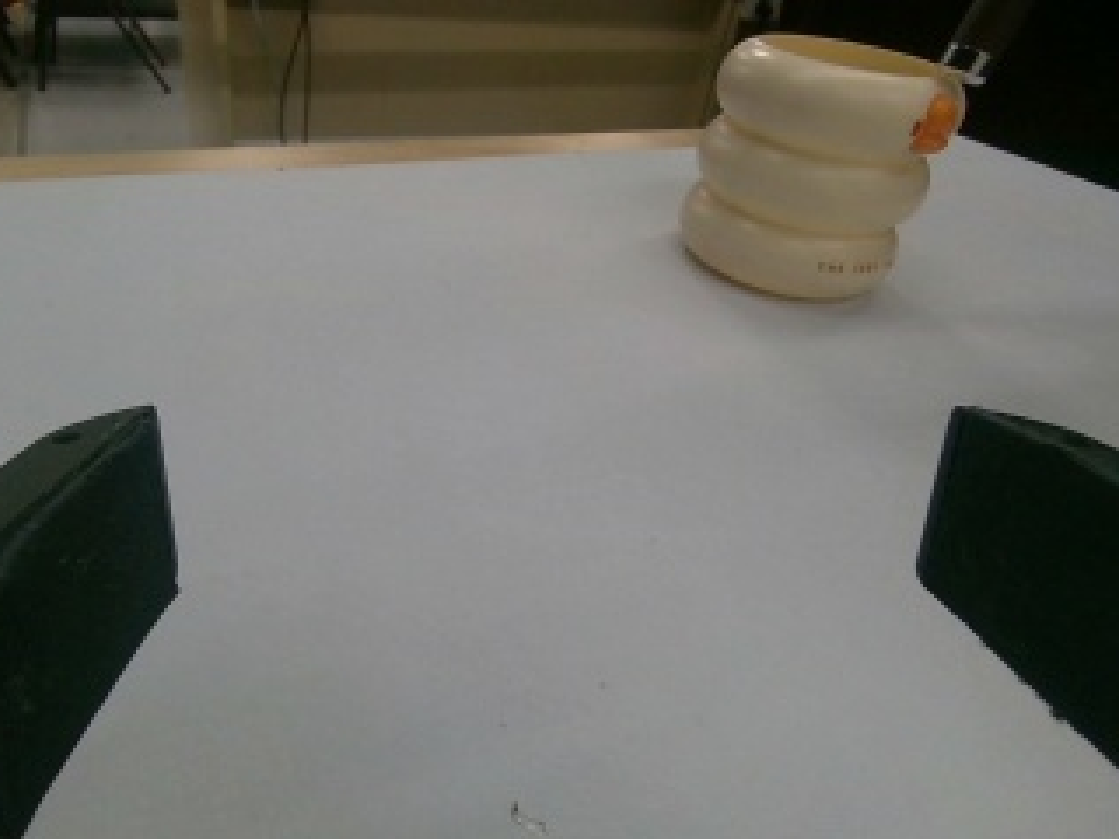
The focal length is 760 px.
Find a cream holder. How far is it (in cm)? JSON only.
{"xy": [823, 134], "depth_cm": 30.8}
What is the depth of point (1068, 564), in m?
0.075
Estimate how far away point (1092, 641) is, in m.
0.073
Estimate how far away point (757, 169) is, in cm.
32.9
